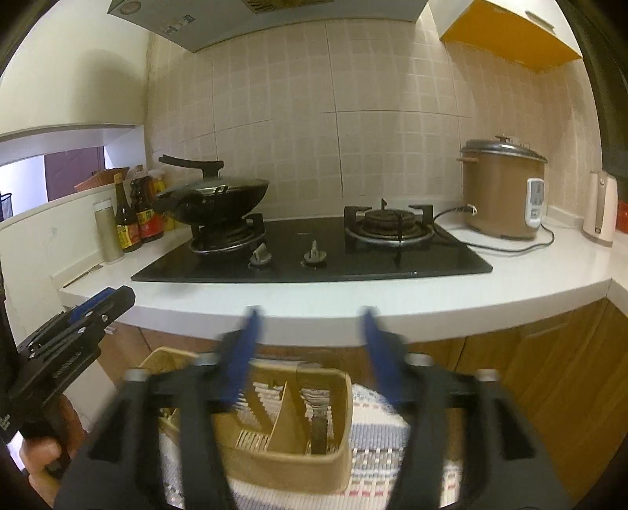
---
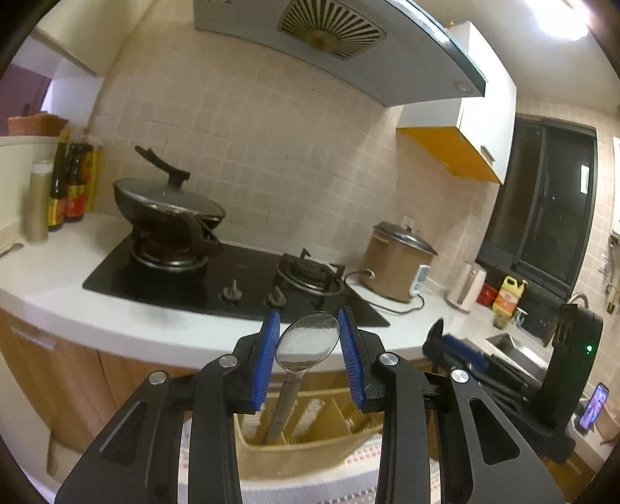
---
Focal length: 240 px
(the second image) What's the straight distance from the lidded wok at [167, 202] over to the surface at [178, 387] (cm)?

43.4 cm.

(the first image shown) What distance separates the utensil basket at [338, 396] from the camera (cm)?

16.6 cm.

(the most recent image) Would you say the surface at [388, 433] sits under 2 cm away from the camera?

No.

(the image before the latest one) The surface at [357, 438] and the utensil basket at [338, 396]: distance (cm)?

12.0 cm.

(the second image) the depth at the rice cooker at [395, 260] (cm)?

80.2 cm.

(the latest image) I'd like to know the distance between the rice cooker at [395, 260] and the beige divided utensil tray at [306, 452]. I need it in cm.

70.6 cm.

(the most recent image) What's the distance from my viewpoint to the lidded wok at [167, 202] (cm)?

39.7 cm.

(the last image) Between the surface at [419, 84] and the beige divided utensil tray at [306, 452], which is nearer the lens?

The beige divided utensil tray at [306, 452].

